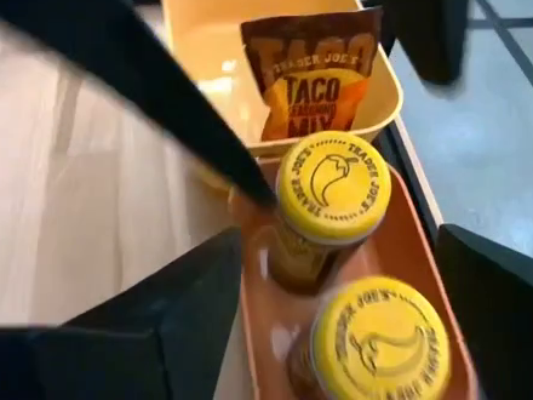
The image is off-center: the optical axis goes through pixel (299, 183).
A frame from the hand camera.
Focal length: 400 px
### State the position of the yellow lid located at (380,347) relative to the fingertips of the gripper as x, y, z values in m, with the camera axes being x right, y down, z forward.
(0.017, 0.036, 0.022)

